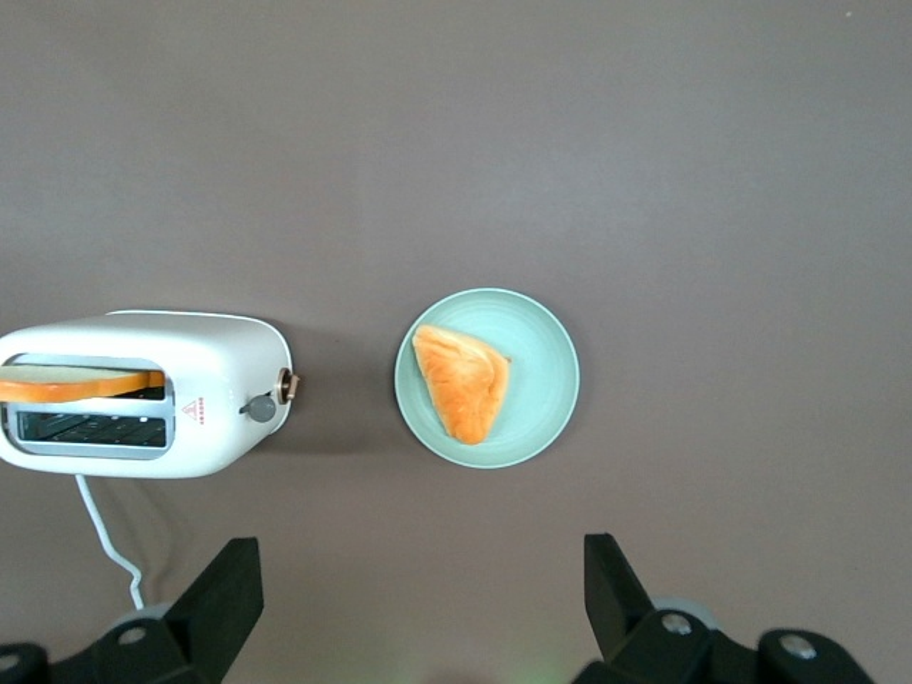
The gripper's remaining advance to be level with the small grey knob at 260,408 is 32.7 centimeters.
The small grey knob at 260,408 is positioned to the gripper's left.
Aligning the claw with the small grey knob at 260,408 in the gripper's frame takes 17.1 centimeters left and 4.7 centimeters down.
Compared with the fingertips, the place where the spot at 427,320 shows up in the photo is higher.
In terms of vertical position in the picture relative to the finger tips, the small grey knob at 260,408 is further up.
